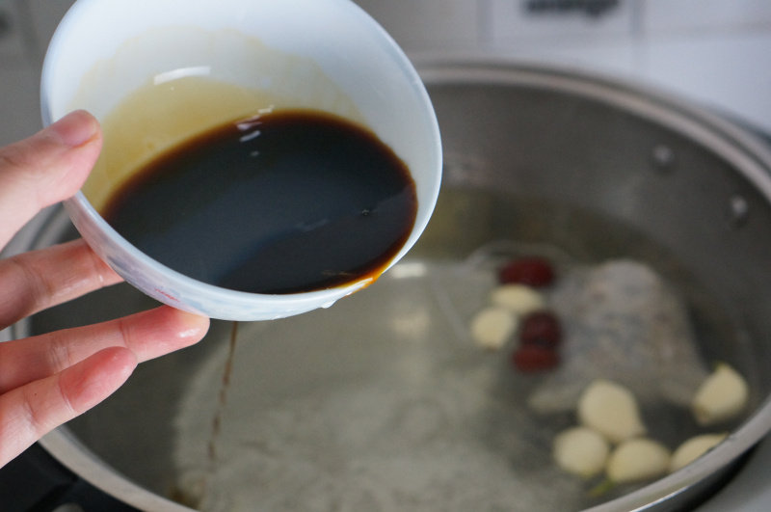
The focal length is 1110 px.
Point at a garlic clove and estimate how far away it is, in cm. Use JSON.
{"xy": [610, 411], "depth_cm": 42.2}
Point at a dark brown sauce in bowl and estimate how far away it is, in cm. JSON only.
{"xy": [271, 205], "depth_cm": 30.2}
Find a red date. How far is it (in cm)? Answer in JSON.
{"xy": [527, 272], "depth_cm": 48.8}
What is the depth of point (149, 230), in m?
0.29
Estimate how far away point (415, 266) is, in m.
0.51
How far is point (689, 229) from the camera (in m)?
0.45
